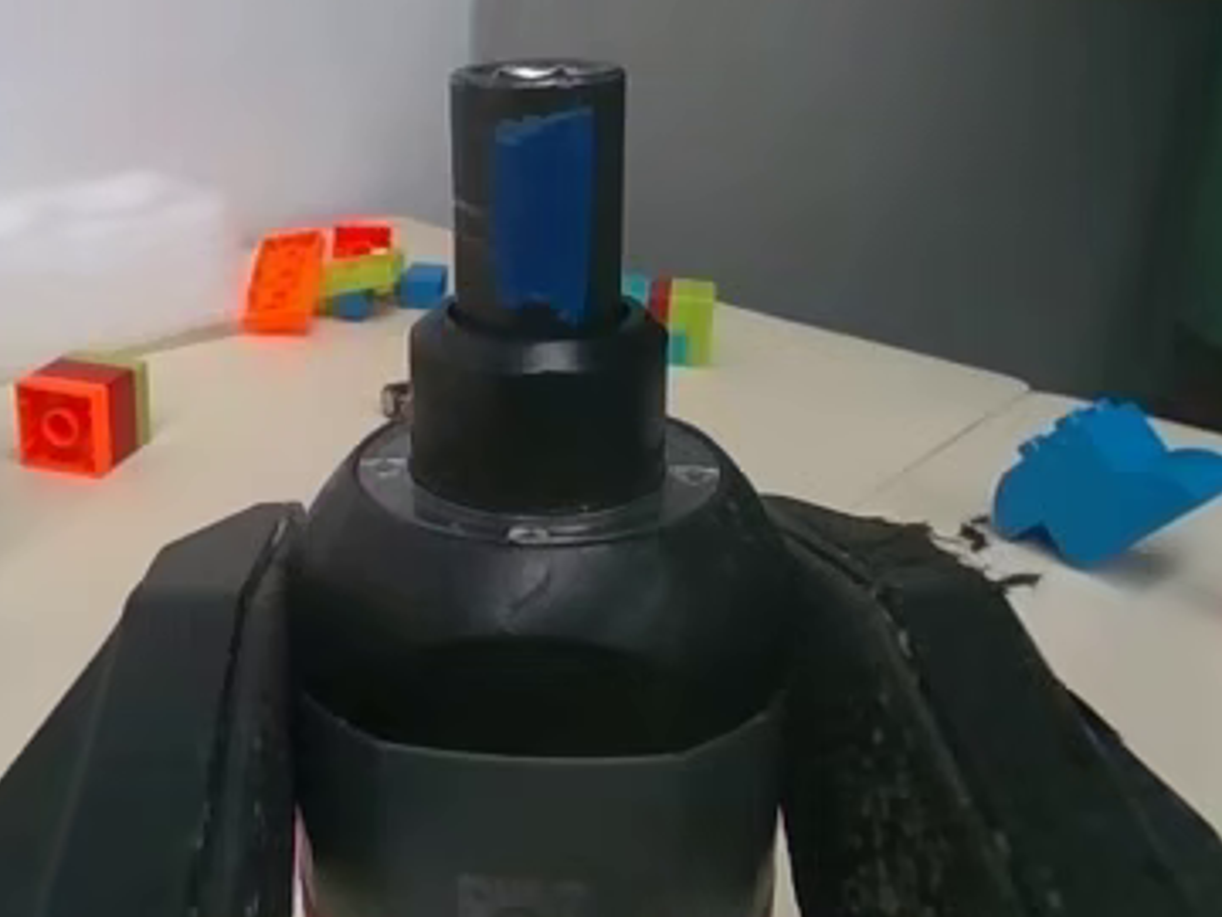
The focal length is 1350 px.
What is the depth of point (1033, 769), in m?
0.07
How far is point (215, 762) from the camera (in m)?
0.07
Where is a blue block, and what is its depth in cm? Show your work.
Pixel: (1098, 483)
Endpoints: (1072, 416), (1143, 537)
Apparent size = √((1143 − 1072)² + (537 − 416)²) = 140 px
Physical size ≈ 4.2 cm
Depth = focal length × physical size / apparent size = 1350 × 4.2 / 140 = 40.5 cm
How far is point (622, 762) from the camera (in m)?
0.08
